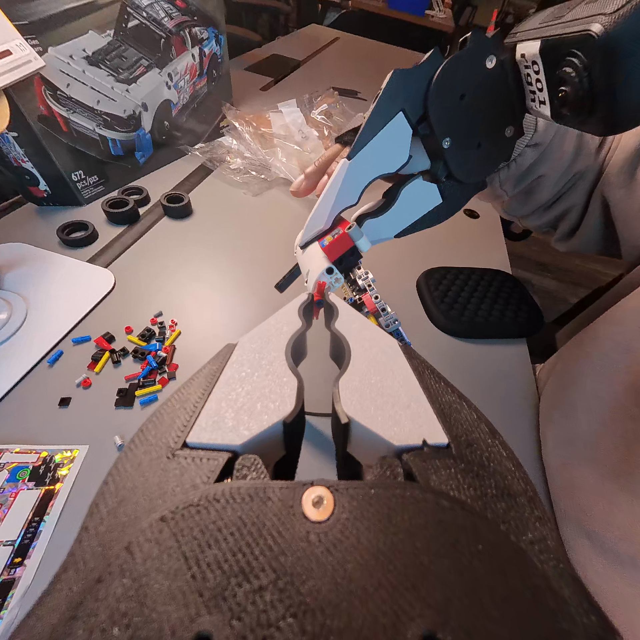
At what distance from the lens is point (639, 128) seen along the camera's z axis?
0.255 meters

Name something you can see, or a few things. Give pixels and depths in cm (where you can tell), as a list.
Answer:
- set box [114,86]: 37.7 cm
- sub-assembly [327,263]: 17.6 cm
- small red pin [318,301]

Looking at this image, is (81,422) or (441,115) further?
(81,422)

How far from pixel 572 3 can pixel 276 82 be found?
85.2 centimetres

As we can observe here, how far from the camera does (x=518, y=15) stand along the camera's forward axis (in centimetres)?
342.1

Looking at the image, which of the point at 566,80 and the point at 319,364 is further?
the point at 319,364

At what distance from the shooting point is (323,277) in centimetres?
17.6

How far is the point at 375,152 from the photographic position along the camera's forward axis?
168mm

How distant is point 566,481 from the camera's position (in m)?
0.267

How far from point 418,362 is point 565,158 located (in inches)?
12.39

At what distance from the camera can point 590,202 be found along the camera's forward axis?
0.983 ft

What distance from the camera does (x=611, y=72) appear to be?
0.319ft

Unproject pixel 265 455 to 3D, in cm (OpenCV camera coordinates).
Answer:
(-1.4, 3.4, 6.8)

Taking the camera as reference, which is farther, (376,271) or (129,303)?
(376,271)

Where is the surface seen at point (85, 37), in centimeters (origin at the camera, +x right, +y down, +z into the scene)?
(-28.7, -34.6, 32.9)

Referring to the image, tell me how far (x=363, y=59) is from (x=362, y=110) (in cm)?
54.2

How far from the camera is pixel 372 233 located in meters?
0.193

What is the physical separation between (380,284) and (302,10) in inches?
116.87
